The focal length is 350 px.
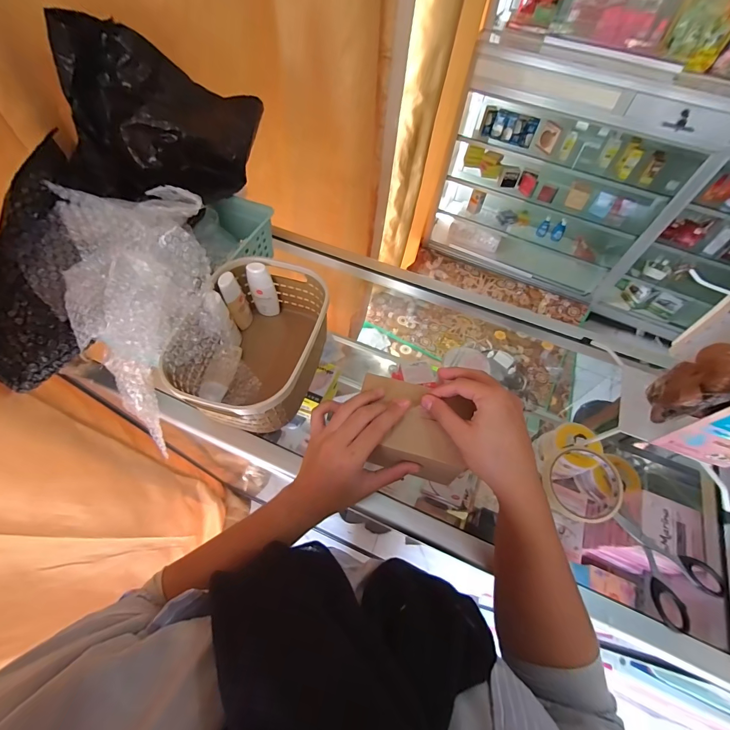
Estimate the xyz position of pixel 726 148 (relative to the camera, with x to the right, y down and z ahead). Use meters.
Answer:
(1.213, -0.728, 1.160)

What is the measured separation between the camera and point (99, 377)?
0.502m

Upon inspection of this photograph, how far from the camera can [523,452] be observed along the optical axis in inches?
12.44

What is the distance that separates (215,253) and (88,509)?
0.491 metres

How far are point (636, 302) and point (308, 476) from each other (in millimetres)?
2000

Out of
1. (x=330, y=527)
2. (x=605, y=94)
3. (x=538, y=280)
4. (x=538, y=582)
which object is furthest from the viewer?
(x=538, y=280)

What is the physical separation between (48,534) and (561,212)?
6.720ft

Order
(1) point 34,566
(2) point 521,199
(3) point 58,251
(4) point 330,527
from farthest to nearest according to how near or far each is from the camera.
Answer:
(2) point 521,199 → (4) point 330,527 → (1) point 34,566 → (3) point 58,251

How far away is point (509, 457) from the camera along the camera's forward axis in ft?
1.031

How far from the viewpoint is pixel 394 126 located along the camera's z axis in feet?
2.762

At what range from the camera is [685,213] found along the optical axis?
140.6cm

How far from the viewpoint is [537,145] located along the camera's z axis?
1468mm

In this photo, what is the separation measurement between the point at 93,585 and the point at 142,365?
1.911 feet

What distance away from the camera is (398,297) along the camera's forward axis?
1850 mm

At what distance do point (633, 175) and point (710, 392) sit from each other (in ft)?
5.005

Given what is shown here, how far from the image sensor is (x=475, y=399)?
1.116ft

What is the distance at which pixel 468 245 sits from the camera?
1.902 meters

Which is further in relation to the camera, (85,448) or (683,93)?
(683,93)

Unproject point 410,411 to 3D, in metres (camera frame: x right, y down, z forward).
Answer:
(0.051, 0.052, 0.387)

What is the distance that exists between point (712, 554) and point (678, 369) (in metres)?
0.252

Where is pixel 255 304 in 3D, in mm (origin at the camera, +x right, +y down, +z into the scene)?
(-167, -92, 527)

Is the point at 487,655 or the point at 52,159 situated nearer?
the point at 487,655

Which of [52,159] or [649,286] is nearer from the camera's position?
[52,159]
